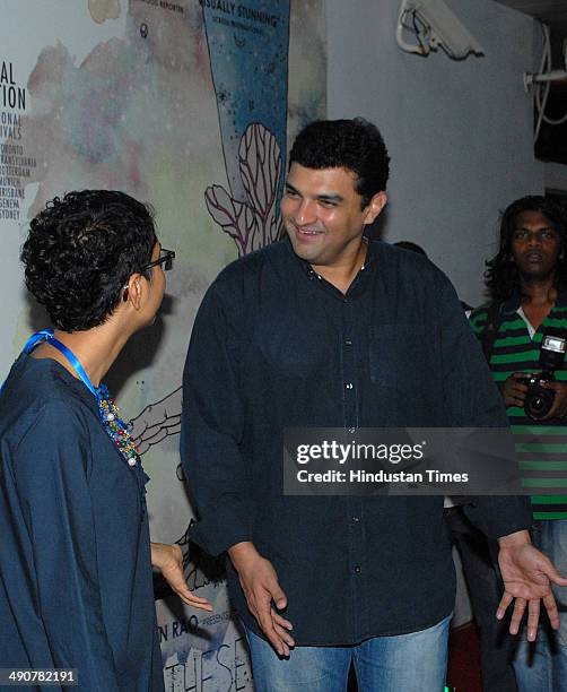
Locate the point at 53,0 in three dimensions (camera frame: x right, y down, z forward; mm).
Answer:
(-615, -924, 2820)

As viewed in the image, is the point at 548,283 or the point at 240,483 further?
the point at 548,283

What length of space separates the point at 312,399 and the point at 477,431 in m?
0.40

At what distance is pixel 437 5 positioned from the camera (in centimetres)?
452

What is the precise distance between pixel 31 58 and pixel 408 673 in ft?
5.87

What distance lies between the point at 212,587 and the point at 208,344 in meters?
1.48

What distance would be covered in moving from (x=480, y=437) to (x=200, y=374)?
2.11 feet

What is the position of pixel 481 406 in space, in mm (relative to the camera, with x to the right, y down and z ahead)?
(436, 133, 2320)

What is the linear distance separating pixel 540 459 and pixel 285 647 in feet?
4.42

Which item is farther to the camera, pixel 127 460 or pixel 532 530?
pixel 532 530

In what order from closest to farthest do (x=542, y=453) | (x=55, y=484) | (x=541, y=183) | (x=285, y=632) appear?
1. (x=55, y=484)
2. (x=285, y=632)
3. (x=542, y=453)
4. (x=541, y=183)

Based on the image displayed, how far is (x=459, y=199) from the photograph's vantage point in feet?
16.1

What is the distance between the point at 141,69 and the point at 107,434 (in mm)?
1714

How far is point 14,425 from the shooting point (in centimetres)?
155

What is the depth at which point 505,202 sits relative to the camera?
210 inches

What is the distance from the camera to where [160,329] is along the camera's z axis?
325 centimetres

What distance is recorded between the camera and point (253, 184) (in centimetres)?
354

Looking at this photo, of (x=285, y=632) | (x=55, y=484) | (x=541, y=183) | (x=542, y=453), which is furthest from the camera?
(x=541, y=183)

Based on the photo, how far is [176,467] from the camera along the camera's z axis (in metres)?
3.32

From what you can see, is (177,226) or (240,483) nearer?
(240,483)

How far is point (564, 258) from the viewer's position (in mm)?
3484

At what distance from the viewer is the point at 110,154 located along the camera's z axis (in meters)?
3.00

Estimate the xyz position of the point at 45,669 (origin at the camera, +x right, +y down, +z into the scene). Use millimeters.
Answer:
(-352, 479, 1560)
